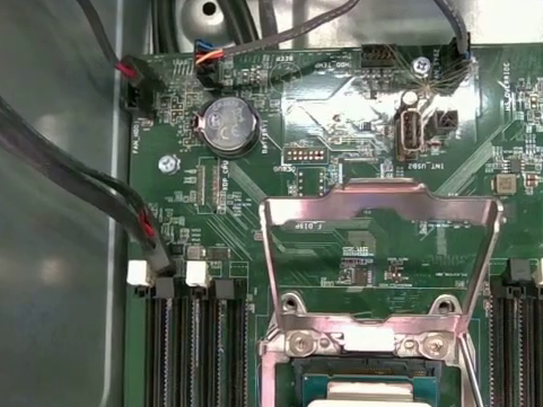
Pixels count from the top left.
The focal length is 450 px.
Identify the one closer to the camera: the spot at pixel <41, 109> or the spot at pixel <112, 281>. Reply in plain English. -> Weighing the spot at pixel <41, 109> against the spot at pixel <112, 281> for camera distance, the nearer is the spot at pixel <41, 109>.
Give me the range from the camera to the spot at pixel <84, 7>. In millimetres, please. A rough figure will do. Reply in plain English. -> The spot at pixel <84, 7> is at a depth of 140 mm.
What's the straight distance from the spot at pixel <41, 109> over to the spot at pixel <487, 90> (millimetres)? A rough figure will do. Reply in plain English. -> Measured point to point, the spot at pixel <41, 109> and the spot at pixel <487, 90> are 147 mm apart.
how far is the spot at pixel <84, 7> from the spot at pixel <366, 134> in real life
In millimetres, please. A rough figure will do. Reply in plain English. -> The real-world distance between the spot at pixel <366, 134> and the spot at pixel <84, 7> is approximately 100 mm.
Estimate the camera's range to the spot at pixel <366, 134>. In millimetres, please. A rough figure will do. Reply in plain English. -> Seen from the camera, the spot at pixel <366, 134> lies at a depth of 165 mm.
